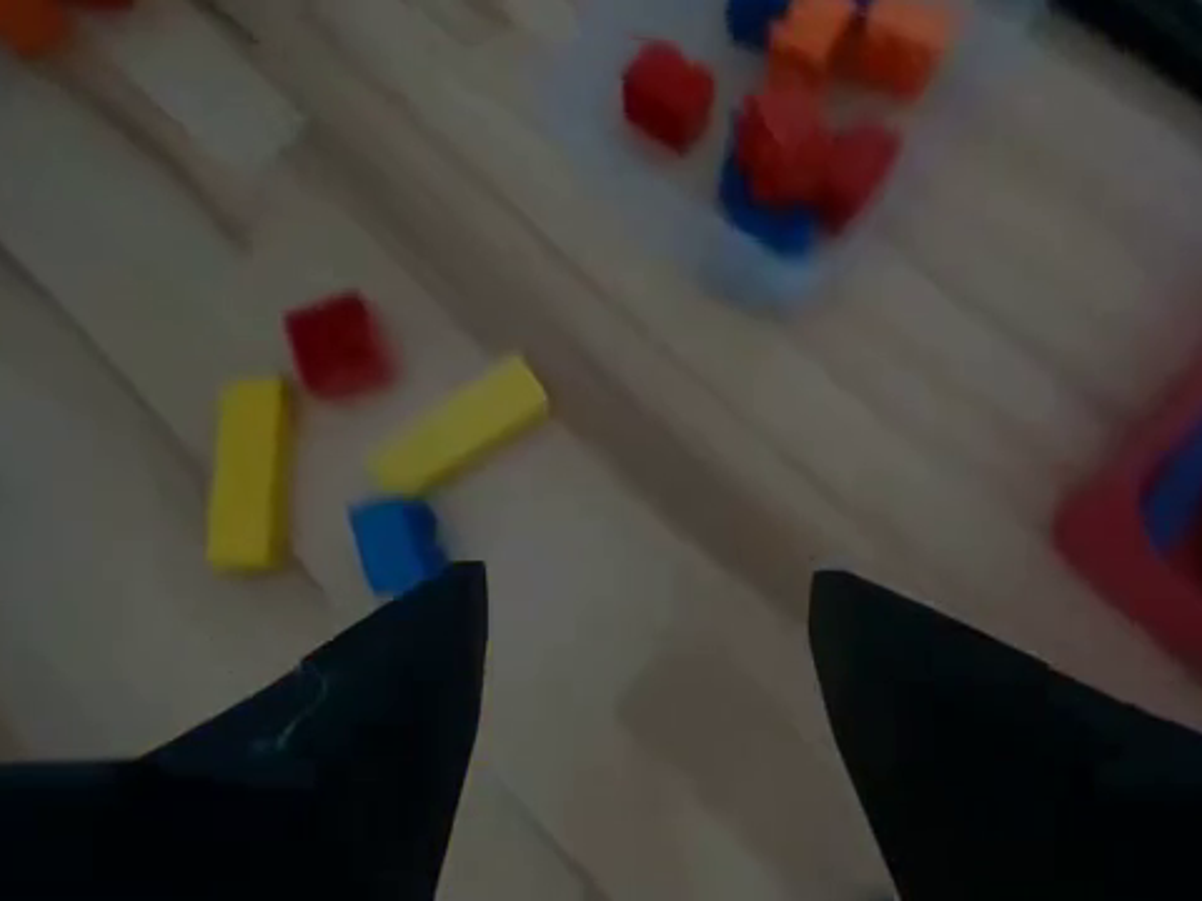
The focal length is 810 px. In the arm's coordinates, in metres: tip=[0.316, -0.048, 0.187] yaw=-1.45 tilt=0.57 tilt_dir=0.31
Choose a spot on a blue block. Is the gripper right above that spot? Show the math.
Blue block: at (404, 559)
Going straight down, the gripper lands at: (676, 608)
Offset right in the picture ~ -0.093 m
Offset up in the picture ~ 0.016 m
Picture right, in the arm's axes = (cos(yaw), sin(yaw)) = (cos(-1.45), sin(-1.45)) = (0.121, -0.993)
Picture up, in the arm's axes = (-sin(yaw), cos(yaw)) = (0.993, 0.121)
Move = offset right * picture right + offset up * picture up = -0.093 * (0.121, -0.993) + 0.016 * (0.993, 0.121) = (0.005, 0.094) m
Target = tip + move = (0.316, -0.048) + (0.005, 0.094) = (0.321, 0.046) m
Length of the move = sqrt(0.005**2 + 0.094**2) = 0.094 m
Lined up (within 0.02 m)? 0.094 >= 0.02, so no
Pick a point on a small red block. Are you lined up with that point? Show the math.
Small red block: at (865, 148)
Going straight down, the gripper lands at: (676, 608)
Offset right in the picture ~ 0.074 m
Offset up in the picture ~ 0.166 m
Picture right, in the arm's axes = (cos(yaw), sin(yaw)) = (cos(-1.45), sin(-1.45)) = (0.121, -0.993)
Picture up, in the arm's axes = (-sin(yaw), cos(yaw)) = (0.993, 0.121)
Move = offset right * picture right + offset up * picture up = 0.074 * (0.121, -0.993) + 0.166 * (0.993, 0.121) = (0.174, -0.053) m
Target = tip + move = (0.316, -0.048) + (0.174, -0.053) = (0.490, -0.101) m
Length of the move = sqrt(0.174**2 + (-0.053)**2) = 0.182 m
Lined up (within 0.02 m)? 0.182 >= 0.02, so no
